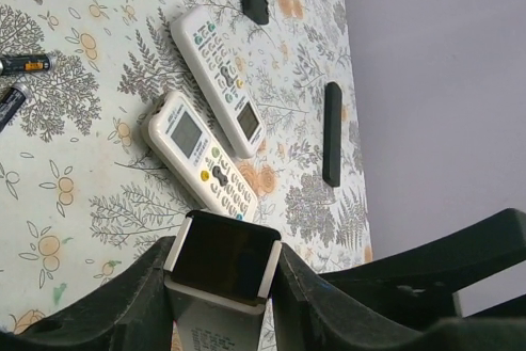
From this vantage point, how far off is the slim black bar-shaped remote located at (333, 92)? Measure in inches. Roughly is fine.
Looks like 24 in.
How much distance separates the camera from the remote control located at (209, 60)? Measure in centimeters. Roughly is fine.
The camera is 34 cm from the remote control located at (209, 60).
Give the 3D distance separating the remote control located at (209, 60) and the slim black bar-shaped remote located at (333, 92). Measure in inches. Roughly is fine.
It's about 12 in.
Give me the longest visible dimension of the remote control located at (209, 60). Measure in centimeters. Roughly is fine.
close to 13 cm
